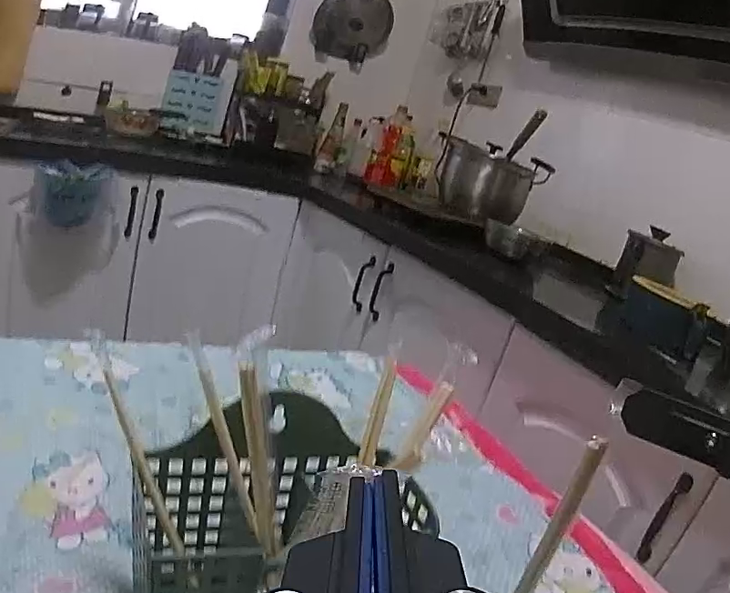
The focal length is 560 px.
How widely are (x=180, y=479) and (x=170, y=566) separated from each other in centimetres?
7.2

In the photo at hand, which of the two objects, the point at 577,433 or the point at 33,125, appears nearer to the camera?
the point at 577,433

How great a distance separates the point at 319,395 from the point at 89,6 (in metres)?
1.632

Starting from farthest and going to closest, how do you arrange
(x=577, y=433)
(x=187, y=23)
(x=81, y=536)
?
(x=187, y=23)
(x=577, y=433)
(x=81, y=536)

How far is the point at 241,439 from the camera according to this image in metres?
0.319

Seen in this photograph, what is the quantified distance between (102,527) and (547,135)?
150.9 cm

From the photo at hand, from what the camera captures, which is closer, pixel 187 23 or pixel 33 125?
pixel 33 125

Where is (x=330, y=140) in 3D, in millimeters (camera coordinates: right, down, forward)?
(-115, -534, 1862)

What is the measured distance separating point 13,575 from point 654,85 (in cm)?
153.6

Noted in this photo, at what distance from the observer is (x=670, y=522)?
563 millimetres

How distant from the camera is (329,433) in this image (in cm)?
35.0

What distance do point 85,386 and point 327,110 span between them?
1607 millimetres

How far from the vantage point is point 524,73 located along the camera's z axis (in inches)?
63.66

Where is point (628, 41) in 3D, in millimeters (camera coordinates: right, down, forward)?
(644, -652, 1184)

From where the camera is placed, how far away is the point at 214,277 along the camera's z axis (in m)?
1.451

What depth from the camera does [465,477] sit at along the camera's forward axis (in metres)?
0.584

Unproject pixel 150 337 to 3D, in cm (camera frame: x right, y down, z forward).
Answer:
(-57.6, 10.2, 143.3)

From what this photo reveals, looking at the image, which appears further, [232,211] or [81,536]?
[232,211]

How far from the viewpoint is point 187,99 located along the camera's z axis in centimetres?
173.0

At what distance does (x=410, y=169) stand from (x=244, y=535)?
1.564 metres

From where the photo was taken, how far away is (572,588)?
0.443 meters

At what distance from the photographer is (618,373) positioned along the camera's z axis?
656mm

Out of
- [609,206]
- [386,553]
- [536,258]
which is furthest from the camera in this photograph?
[609,206]
